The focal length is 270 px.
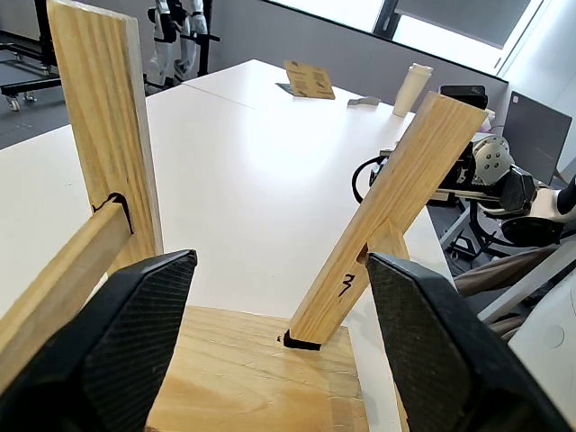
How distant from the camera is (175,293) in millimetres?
86

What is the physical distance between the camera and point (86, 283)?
11.1 centimetres

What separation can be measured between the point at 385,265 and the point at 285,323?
0.197 m

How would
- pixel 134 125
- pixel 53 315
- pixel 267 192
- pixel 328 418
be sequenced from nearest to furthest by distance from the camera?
pixel 53 315 < pixel 134 125 < pixel 328 418 < pixel 267 192

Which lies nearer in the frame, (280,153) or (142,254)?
(142,254)

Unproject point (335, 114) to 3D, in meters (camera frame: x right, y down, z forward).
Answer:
(0.163, -0.416, 0.940)

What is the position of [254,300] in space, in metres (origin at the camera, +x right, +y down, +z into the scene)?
(-0.038, 0.072, 0.305)

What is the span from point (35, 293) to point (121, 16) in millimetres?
104

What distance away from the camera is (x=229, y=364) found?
22.1 cm

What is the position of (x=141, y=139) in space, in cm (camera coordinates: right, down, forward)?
(-6.8, -4.5, 12.8)

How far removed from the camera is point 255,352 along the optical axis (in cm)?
23.5

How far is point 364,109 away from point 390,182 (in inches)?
41.88

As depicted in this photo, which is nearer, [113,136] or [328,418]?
[113,136]

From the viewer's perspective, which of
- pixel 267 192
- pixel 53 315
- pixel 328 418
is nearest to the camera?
pixel 53 315

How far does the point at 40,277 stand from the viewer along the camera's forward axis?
96mm

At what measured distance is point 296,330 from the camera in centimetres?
23.7

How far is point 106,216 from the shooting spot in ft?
0.419

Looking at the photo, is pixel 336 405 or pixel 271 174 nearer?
pixel 336 405

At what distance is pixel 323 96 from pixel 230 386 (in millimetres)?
1063

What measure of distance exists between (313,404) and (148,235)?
0.577 ft

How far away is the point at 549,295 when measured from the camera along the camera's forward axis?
0.934 feet

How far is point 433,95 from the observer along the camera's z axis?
0.154m
